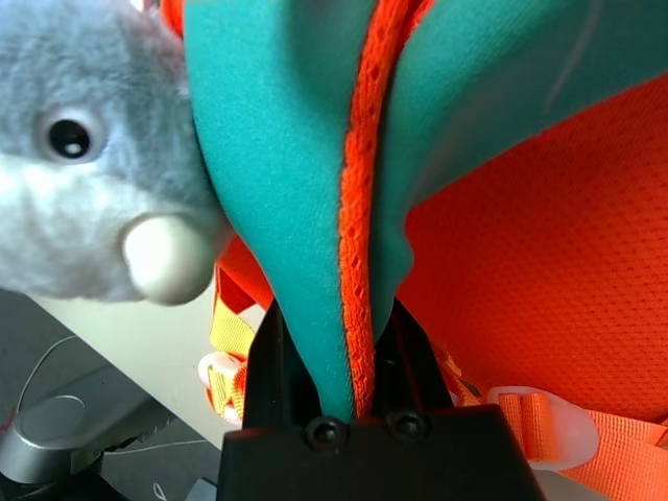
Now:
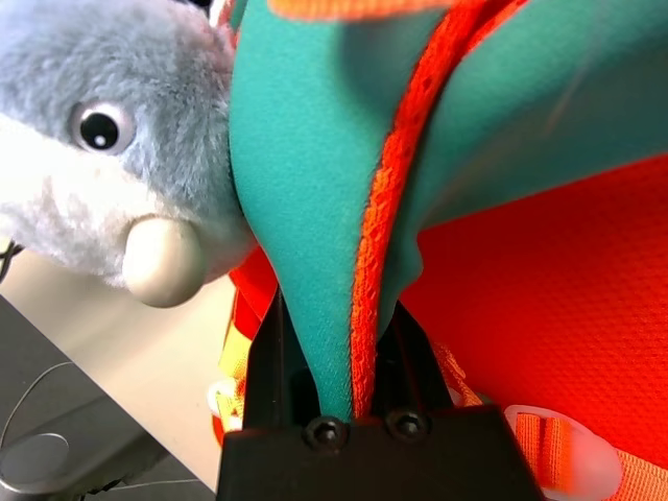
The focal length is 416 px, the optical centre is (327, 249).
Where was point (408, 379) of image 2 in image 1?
on the gripper
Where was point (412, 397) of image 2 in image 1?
on the gripper
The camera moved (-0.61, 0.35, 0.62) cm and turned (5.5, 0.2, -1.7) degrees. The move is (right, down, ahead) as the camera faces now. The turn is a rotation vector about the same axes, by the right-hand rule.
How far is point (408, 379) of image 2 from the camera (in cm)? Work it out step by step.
In image 1: it moves with the camera, so can't triangulate
Estimated depth ≈ 8.2 cm
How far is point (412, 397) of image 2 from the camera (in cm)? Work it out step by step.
In image 1: it moves with the camera, so can't triangulate
Estimated depth ≈ 7.8 cm
